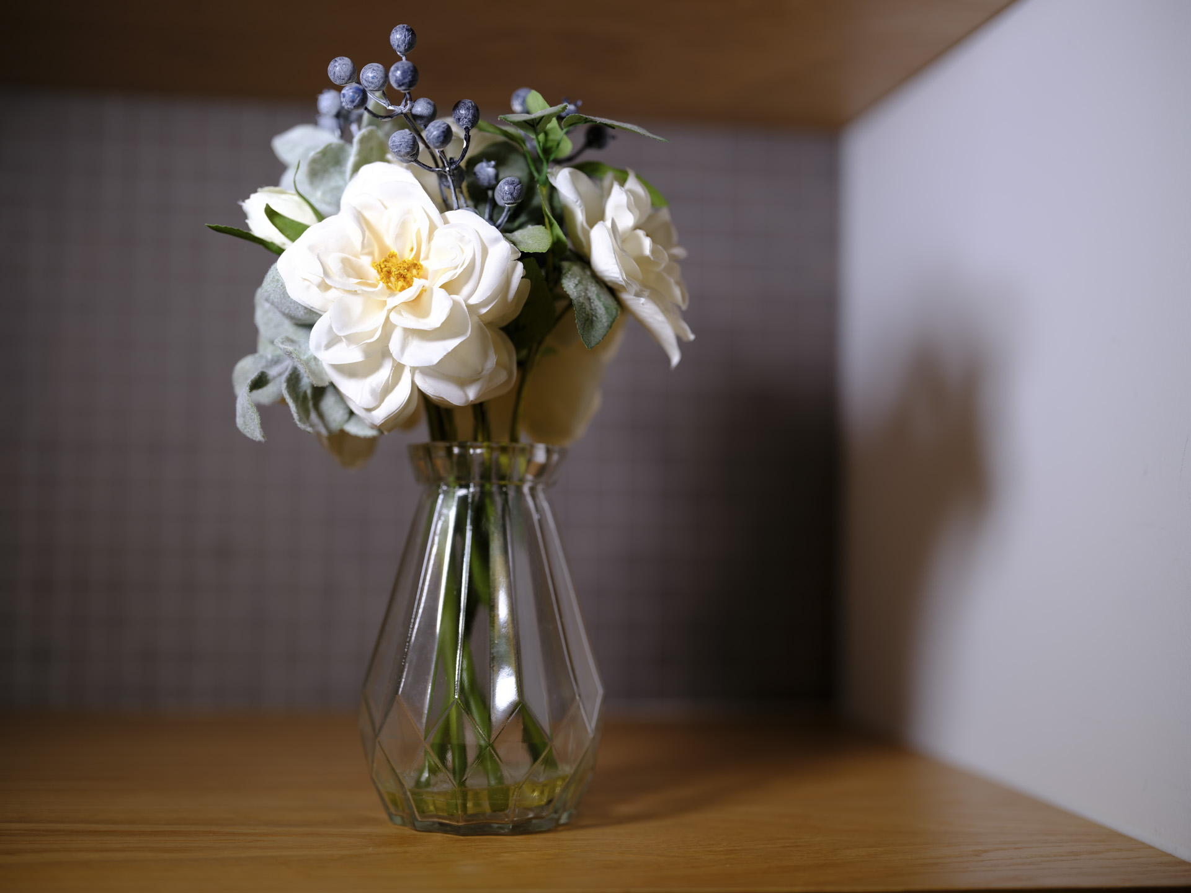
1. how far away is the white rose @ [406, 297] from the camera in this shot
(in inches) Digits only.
17.7
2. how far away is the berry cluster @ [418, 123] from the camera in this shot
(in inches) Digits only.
19.0
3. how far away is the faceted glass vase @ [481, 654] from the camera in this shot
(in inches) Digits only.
19.2
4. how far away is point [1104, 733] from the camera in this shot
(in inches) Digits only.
20.3
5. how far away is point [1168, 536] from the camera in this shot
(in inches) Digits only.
19.1
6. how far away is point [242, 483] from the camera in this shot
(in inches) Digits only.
28.6
